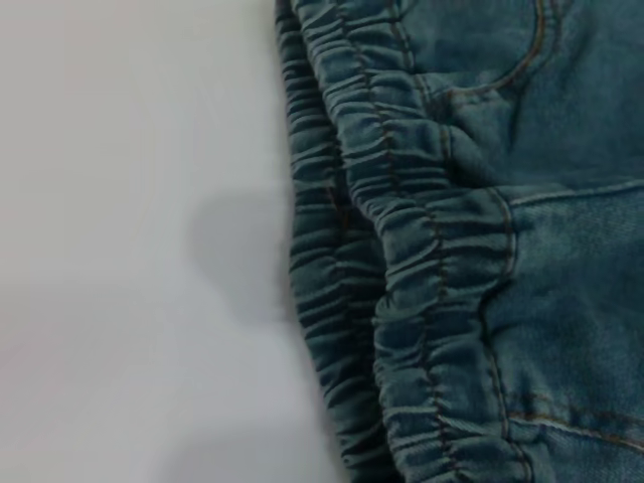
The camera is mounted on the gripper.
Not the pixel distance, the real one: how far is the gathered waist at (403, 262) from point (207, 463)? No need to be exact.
9 cm.
